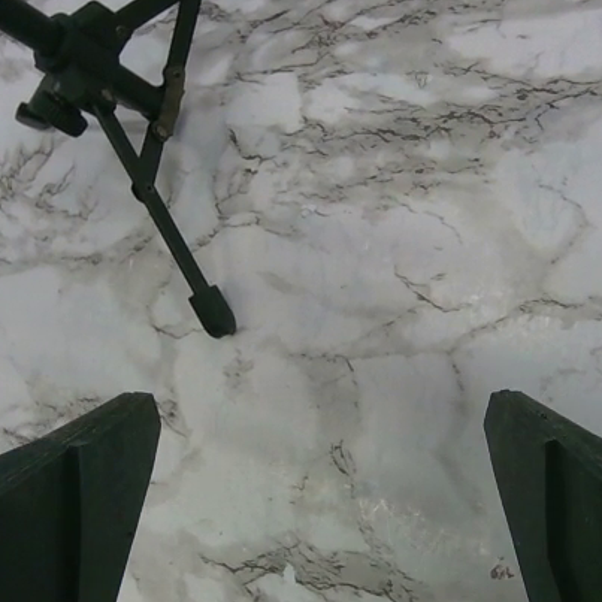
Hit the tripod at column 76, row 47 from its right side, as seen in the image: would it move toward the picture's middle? No.
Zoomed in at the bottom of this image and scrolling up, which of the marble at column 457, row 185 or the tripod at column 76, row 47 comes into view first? The marble.
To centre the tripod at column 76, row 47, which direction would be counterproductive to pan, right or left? Right.
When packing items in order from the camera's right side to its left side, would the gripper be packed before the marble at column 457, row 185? No.
